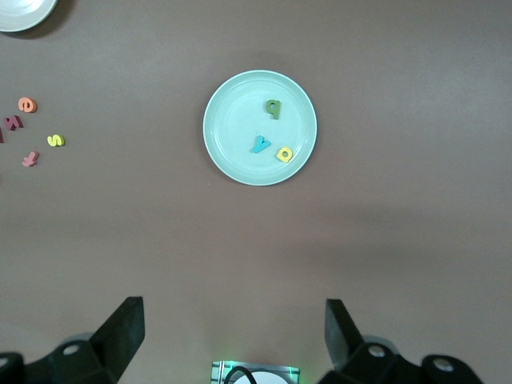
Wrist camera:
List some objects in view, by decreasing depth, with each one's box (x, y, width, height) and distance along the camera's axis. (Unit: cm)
- yellow letter: [277, 147, 16, 16], 57.0 cm
- light turquoise plate: [203, 70, 114, 116], 56.3 cm
- yellow letter: [47, 134, 18, 13], 56.0 cm
- green letter: [266, 100, 15, 19], 55.0 cm

